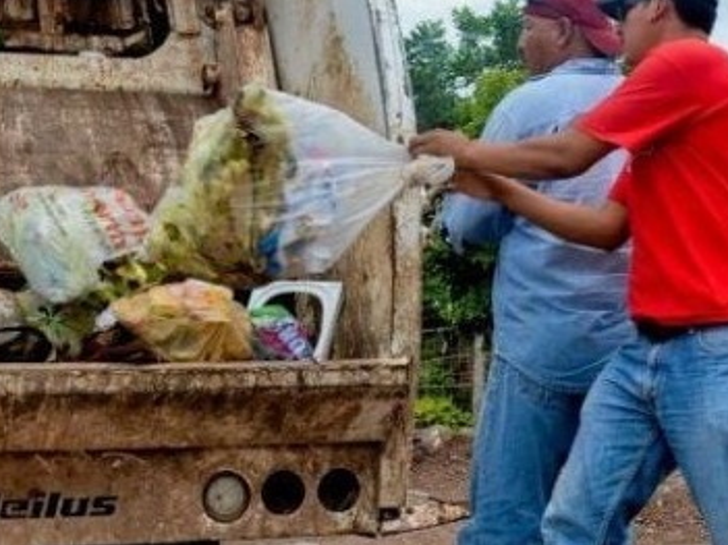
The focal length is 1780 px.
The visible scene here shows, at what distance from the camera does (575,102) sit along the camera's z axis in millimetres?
3818

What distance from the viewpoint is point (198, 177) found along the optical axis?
402 cm

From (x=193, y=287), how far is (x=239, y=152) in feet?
1.06

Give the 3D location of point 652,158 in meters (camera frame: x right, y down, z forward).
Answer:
(0.55, -0.22, 3.35)

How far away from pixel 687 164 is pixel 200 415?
50.8 inches

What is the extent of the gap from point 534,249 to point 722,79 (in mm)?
611

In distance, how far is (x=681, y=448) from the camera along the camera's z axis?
322 centimetres

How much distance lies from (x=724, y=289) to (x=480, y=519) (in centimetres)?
85

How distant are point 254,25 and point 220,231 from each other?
1.43 m

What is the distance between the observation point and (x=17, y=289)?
15.7 ft

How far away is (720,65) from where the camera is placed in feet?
10.9

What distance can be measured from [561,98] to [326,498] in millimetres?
1113

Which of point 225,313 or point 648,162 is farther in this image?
point 225,313

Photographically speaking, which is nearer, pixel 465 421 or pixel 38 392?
pixel 38 392

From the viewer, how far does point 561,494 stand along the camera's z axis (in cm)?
338

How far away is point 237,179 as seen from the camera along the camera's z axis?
397 centimetres

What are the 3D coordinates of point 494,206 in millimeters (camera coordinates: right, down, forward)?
(277, -141, 3764)

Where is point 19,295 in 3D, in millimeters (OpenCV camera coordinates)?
(-805, 53, 4185)

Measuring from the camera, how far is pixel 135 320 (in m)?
3.93

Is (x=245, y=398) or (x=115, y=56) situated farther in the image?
(x=115, y=56)

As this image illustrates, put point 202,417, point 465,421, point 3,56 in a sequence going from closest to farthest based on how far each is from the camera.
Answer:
point 202,417 < point 3,56 < point 465,421

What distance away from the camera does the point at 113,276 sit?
4.07 metres

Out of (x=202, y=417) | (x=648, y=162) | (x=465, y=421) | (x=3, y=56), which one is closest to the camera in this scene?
(x=648, y=162)
